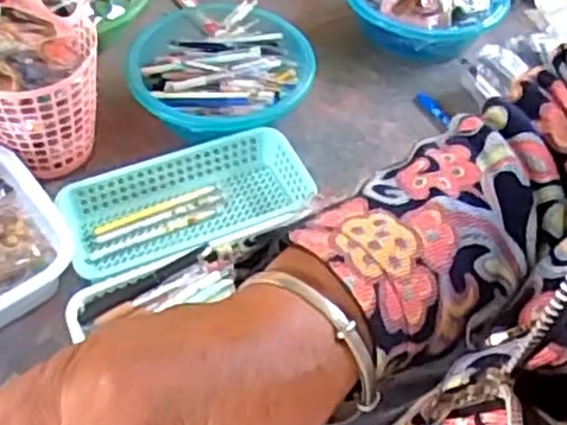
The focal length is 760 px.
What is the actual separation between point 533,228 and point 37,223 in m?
0.58

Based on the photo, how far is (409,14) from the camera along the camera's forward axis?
1.01 m

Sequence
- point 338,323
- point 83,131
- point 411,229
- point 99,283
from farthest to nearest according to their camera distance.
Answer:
point 83,131 > point 99,283 > point 411,229 > point 338,323

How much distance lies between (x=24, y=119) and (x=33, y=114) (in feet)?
0.05

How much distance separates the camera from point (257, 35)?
97.6 centimetres

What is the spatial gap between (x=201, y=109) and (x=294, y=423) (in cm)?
68.6

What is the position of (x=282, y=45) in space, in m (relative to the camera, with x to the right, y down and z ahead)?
(-0.002, -0.217, 0.975)

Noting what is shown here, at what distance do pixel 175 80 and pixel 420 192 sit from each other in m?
0.66

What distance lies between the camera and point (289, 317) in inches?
10.05

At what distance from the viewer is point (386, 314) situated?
0.27 metres

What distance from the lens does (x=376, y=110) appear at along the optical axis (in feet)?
3.34

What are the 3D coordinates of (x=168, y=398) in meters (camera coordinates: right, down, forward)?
(-0.033, 0.053, 0.223)

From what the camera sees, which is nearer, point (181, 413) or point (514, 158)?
point (181, 413)

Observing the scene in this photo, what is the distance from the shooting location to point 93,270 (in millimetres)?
814

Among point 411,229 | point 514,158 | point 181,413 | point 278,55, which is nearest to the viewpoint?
point 181,413

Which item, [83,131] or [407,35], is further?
[407,35]

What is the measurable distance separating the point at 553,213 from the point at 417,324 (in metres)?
0.09

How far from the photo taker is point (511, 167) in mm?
321

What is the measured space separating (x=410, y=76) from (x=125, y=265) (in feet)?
1.65

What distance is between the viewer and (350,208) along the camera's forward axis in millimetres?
300

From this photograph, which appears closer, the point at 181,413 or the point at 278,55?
the point at 181,413

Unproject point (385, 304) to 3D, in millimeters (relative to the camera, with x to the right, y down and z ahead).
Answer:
(35, 32, 268)

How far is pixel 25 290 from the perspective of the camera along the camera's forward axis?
2.428 feet
